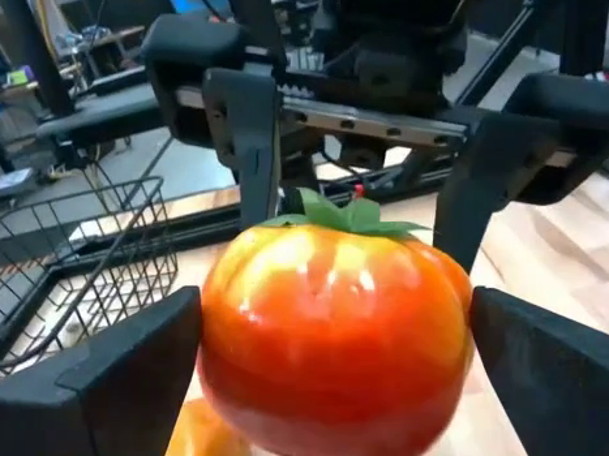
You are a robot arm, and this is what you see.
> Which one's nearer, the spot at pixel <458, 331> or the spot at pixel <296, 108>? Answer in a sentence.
Of the spot at pixel <458, 331> and the spot at pixel <296, 108>, the camera is closer to the spot at pixel <458, 331>.
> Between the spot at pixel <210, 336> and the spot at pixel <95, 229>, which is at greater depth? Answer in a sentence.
Of the two, the spot at pixel <210, 336> and the spot at pixel <95, 229>, the farther is the spot at pixel <95, 229>.
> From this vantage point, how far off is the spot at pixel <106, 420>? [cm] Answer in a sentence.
The estimated depth of the spot at pixel <106, 420> from the camera is 6.4 centimeters.
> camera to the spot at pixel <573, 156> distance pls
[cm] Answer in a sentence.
Looking through the camera, the spot at pixel <573, 156> is about 16.9 centimeters away.
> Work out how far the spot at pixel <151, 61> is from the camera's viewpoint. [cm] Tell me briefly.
The depth of the spot at pixel <151, 61> is 16.1 centimeters.
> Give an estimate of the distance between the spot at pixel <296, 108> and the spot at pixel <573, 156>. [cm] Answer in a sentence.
The vector from the spot at pixel <296, 108> to the spot at pixel <573, 156> has a length of 11.3 centimeters.
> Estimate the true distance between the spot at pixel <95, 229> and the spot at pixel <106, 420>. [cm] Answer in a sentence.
The 3D distance between the spot at pixel <95, 229> and the spot at pixel <106, 420> comes to 69.4 centimeters.
